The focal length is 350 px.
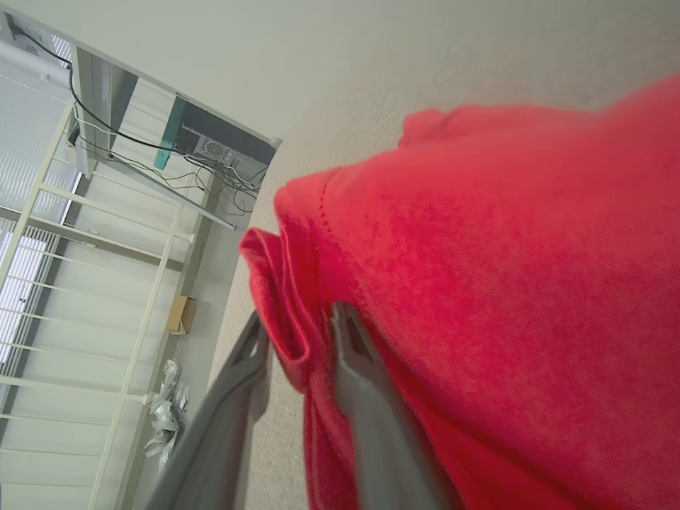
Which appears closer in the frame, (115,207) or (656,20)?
(656,20)

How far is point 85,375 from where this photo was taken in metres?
1.894

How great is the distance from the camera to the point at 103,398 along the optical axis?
6.338 feet

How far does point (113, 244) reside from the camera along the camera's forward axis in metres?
2.033

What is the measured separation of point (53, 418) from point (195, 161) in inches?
68.69

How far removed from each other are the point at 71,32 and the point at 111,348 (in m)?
1.874

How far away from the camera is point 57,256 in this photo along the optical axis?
1.868 metres

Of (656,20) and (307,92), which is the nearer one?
(656,20)

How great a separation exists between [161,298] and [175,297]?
0.114m

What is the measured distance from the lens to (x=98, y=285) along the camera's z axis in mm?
1983

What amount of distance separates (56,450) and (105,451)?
26.7 centimetres

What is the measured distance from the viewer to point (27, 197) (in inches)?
70.10

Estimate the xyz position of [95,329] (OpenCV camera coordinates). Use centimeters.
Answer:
(-149.1, 45.2, 195.2)

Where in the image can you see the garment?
(520, 282)

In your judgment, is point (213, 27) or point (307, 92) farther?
point (307, 92)

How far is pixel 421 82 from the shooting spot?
265 millimetres

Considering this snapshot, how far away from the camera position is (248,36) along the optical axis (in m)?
0.679

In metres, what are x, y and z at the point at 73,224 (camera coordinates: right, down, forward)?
(-1.581, -0.186, 1.922)
